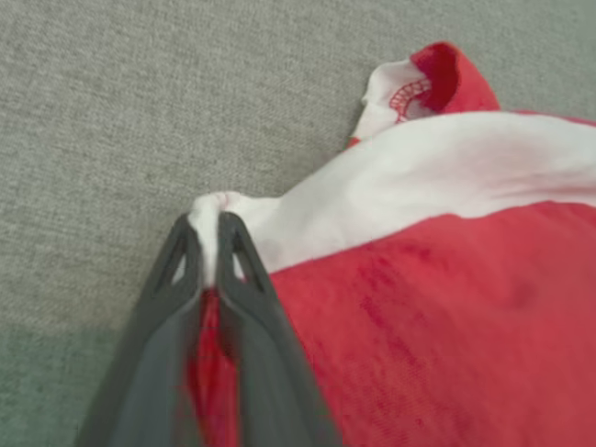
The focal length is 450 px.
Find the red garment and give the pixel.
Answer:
(526,364)

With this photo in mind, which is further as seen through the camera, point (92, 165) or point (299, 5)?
point (299, 5)

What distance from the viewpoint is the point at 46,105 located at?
9.6 cm

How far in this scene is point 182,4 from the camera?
0.123m

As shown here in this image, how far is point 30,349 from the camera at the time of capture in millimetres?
84

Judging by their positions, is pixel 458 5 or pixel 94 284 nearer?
pixel 94 284

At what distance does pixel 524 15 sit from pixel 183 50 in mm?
166

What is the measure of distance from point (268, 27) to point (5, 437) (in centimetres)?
12.8

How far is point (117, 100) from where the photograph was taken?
0.346 ft

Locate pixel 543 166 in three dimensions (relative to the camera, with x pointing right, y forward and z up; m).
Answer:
(0.070, 0.147, 0.017)

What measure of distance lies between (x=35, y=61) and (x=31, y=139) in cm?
2.1

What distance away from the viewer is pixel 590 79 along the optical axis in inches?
8.71

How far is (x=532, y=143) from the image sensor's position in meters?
0.141

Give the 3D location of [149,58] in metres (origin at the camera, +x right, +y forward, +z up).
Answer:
(-0.039, 0.113, 0.045)

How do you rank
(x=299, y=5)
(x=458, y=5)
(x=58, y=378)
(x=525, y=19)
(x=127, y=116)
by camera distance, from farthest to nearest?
(x=525, y=19), (x=458, y=5), (x=299, y=5), (x=127, y=116), (x=58, y=378)

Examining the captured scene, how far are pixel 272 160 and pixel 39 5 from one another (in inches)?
2.91

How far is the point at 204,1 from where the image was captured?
127 millimetres

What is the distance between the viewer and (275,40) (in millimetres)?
136
